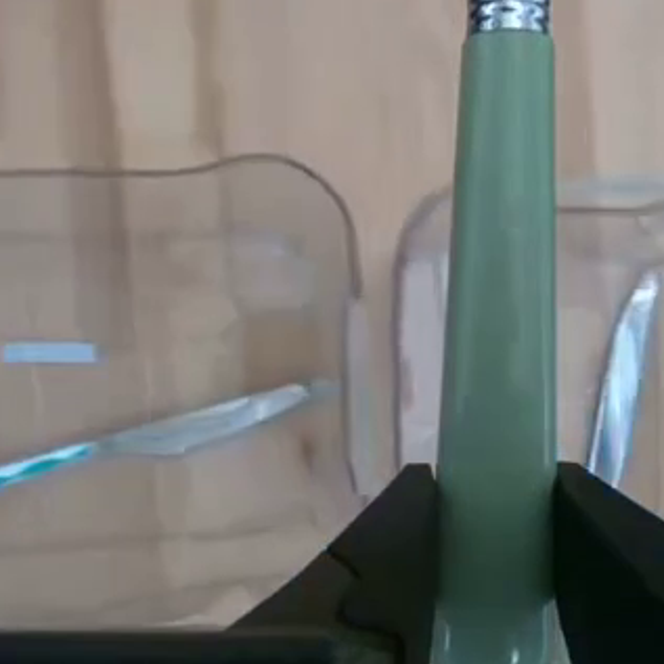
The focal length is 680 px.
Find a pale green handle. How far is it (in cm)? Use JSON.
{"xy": [495, 436], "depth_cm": 10.5}
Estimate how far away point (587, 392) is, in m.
0.360
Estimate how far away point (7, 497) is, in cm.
31.3
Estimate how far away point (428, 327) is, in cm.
34.4
